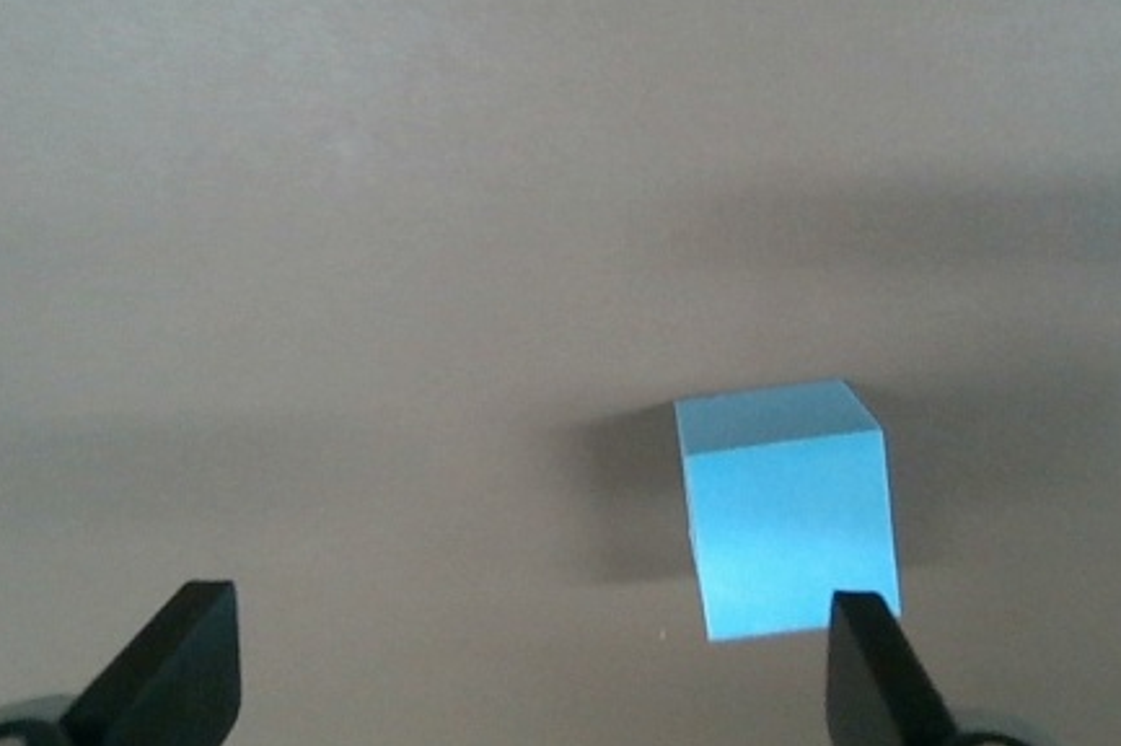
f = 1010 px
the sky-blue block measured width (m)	0.061
